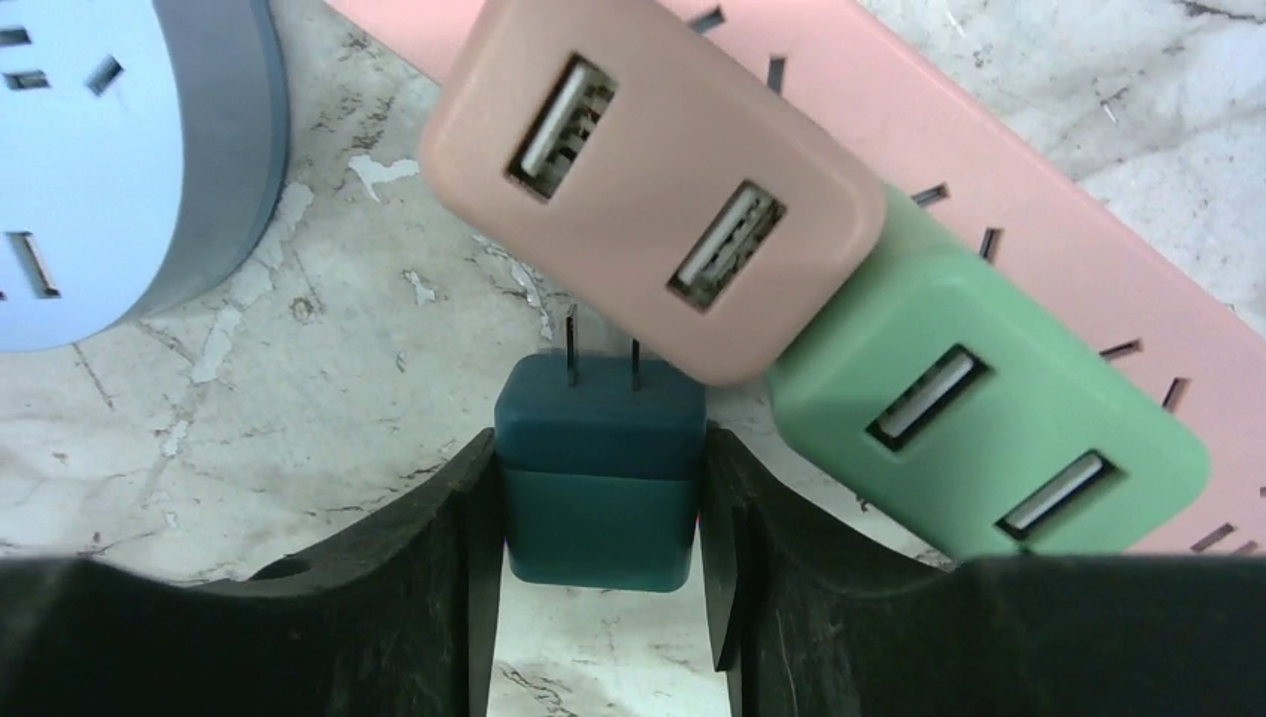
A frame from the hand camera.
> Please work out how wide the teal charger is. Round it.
4 cm
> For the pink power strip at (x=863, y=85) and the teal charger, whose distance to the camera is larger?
the teal charger
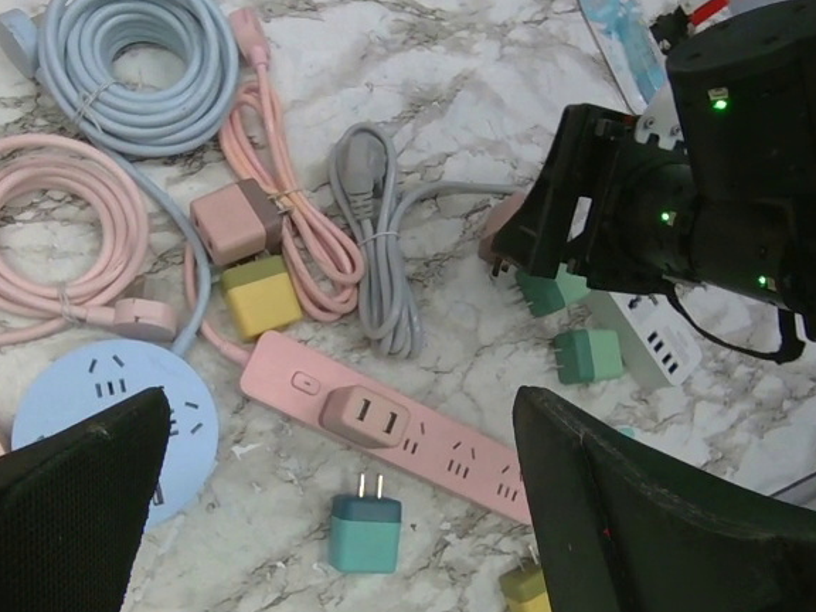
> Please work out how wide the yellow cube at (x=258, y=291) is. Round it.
4 cm
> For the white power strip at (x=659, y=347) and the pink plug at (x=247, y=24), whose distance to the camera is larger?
the white power strip
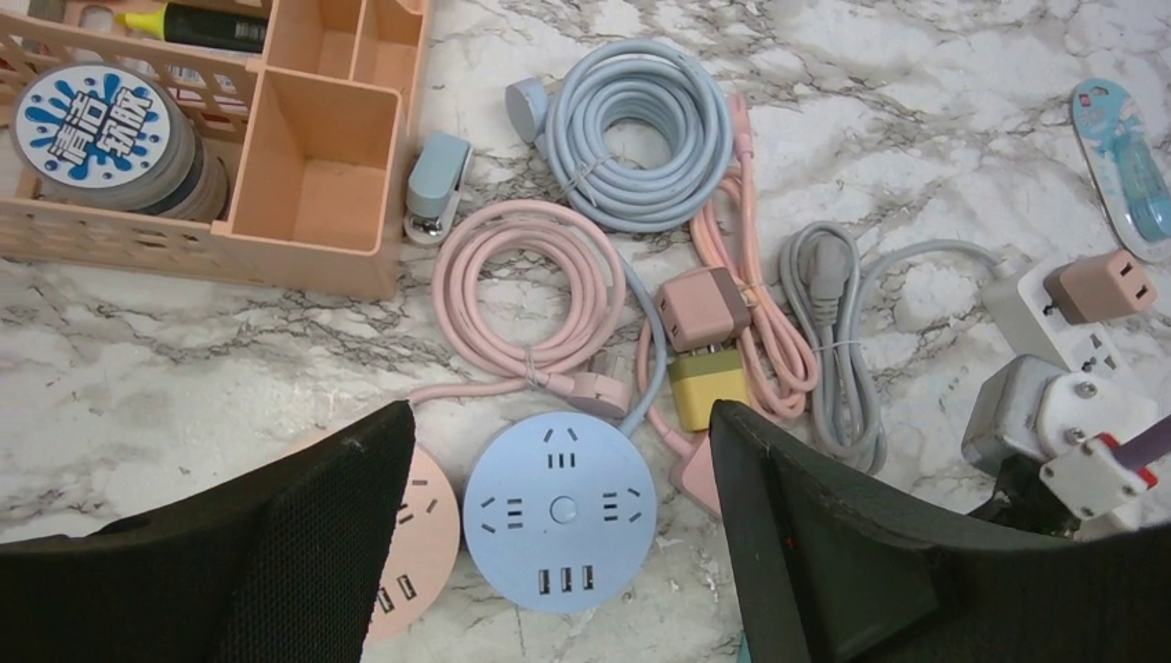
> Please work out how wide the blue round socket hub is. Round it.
11 cm
